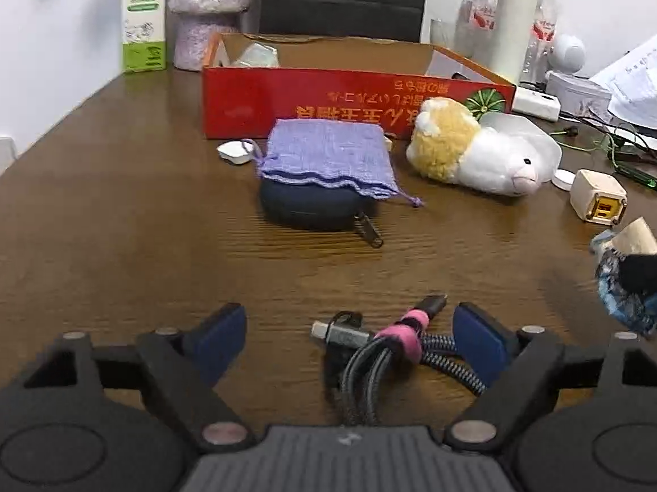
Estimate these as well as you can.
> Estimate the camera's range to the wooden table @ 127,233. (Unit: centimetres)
It's about 26 centimetres away.
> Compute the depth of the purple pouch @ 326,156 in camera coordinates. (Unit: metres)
The depth is 0.30 metres.
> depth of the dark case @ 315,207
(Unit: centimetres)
Roughly 27 centimetres.
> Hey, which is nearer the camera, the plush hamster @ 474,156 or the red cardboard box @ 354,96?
The nearer one is the plush hamster.
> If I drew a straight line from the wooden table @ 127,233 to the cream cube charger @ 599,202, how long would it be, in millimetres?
Somewhere around 373 millimetres.
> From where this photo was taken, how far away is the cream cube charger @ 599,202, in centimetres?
Around 33 centimetres.
